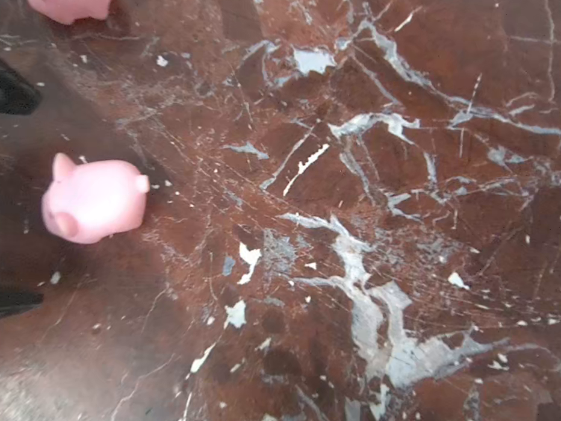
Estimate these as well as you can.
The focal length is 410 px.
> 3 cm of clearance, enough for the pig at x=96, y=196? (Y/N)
N
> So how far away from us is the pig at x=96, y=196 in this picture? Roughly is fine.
17 cm
